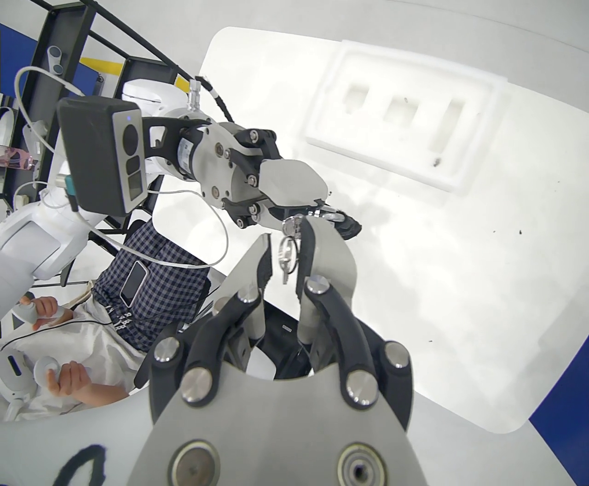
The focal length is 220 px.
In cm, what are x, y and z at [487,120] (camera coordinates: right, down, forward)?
(34.0, -19.2, 34.5)

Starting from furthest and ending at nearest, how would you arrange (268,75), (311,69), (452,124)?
(268,75) > (311,69) > (452,124)

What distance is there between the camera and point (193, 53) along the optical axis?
131.8 centimetres

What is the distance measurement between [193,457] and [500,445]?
5.077 feet

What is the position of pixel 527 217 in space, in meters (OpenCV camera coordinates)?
(0.421, -0.027, 0.354)

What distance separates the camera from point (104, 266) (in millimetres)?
1705

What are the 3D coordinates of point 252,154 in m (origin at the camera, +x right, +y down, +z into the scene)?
(-0.029, -0.062, 0.173)

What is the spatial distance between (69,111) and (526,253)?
0.60 meters

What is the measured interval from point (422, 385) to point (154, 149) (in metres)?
0.59

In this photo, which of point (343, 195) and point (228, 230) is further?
point (228, 230)

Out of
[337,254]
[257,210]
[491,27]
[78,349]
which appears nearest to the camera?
[337,254]

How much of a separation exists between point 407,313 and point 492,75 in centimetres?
45.3

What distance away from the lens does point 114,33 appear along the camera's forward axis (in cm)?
157.1

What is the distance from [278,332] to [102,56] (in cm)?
244.5

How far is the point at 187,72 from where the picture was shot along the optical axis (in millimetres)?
1334

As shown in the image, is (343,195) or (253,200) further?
(343,195)

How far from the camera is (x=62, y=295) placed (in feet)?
5.71

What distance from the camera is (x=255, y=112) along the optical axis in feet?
1.73

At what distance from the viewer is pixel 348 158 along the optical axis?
0.46 metres

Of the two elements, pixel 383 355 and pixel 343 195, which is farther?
pixel 343 195

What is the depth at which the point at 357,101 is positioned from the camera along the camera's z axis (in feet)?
1.39

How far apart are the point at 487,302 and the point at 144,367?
898 millimetres

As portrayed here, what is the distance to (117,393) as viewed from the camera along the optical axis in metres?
0.64
